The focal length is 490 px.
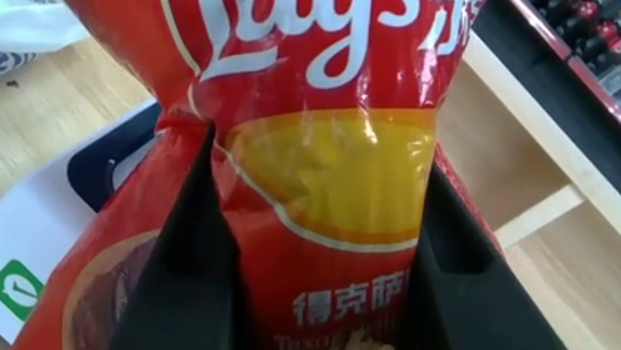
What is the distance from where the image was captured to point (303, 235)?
2.73 inches

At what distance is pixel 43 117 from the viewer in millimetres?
245

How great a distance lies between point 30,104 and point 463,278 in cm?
24.3

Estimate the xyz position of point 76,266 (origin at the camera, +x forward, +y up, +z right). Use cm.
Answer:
(11.9, -2.3, -5.9)

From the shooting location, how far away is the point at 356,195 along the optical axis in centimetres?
6.8

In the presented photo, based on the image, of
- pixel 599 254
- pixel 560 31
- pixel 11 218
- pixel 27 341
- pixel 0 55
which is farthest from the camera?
pixel 560 31

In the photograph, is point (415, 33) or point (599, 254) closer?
point (415, 33)

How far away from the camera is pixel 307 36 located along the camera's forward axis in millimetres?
63

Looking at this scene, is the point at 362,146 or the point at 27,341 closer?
the point at 362,146

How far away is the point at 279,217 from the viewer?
0.068 m

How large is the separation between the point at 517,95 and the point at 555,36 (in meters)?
1.875

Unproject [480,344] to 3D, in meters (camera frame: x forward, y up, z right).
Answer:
(0.070, -0.023, 0.023)

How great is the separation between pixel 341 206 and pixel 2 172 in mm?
201

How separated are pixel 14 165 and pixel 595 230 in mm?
478

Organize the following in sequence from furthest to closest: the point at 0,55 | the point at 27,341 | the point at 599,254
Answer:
1. the point at 599,254
2. the point at 0,55
3. the point at 27,341

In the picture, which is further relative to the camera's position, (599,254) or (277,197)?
(599,254)

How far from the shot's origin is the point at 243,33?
63 millimetres

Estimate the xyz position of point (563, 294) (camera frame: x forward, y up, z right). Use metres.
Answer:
(0.515, -0.120, 0.254)

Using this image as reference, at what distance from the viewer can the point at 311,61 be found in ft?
0.207

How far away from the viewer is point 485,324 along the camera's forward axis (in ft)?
0.238

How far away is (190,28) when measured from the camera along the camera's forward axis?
0.219ft

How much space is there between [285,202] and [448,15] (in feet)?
0.114
